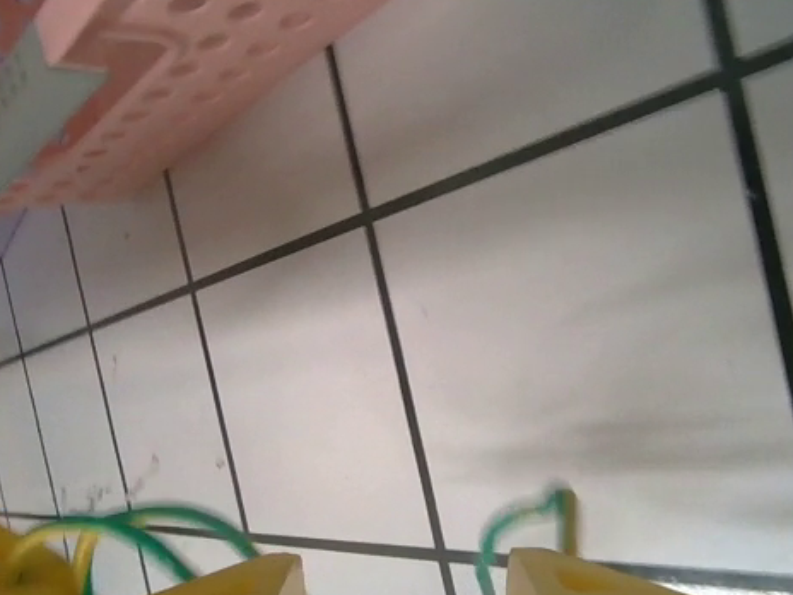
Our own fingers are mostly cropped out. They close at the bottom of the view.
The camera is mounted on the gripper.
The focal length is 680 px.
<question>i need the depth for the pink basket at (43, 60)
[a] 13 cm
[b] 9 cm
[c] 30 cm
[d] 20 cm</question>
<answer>a</answer>
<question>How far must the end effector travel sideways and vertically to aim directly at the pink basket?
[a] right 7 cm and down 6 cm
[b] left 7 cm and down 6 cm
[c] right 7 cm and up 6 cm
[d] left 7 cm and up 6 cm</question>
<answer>d</answer>
